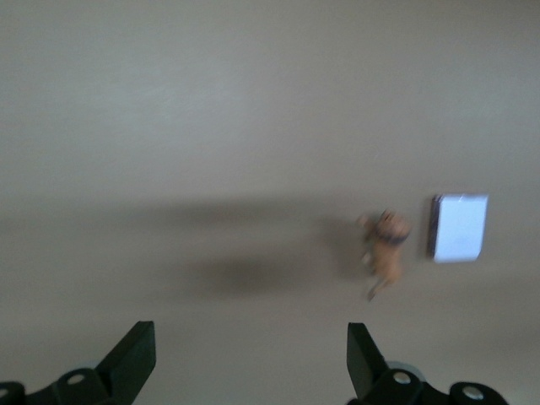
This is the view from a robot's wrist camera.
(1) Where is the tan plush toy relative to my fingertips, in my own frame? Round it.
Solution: 14 cm right, 1 cm up and 21 cm forward
